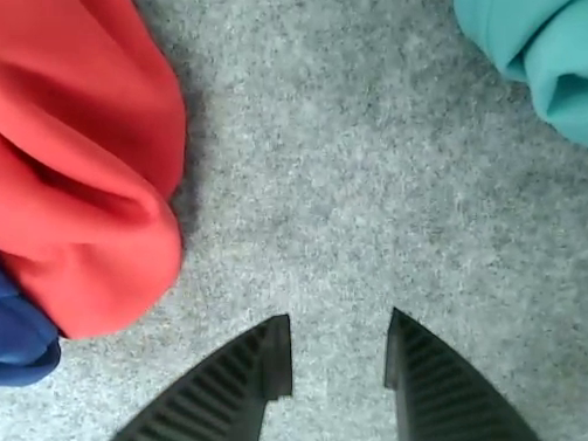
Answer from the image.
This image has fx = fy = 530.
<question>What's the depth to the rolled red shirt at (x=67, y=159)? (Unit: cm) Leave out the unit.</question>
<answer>13.5</answer>
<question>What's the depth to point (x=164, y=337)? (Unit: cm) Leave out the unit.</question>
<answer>22.0</answer>
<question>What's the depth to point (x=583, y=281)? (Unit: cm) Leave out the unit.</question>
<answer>20.6</answer>
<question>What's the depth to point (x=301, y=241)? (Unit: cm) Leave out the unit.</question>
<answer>20.3</answer>
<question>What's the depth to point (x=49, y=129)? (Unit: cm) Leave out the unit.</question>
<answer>13.2</answer>
